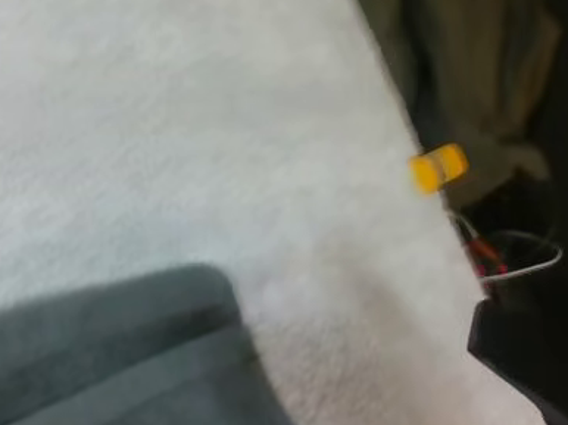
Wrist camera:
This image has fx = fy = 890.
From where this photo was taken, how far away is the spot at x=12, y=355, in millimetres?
257 millimetres
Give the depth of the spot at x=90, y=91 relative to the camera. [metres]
0.325 metres
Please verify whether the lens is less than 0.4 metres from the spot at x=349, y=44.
no
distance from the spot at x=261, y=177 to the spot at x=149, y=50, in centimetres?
7.4 centimetres
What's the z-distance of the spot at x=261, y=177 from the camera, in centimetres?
39.7 centimetres
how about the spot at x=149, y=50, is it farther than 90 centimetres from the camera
no
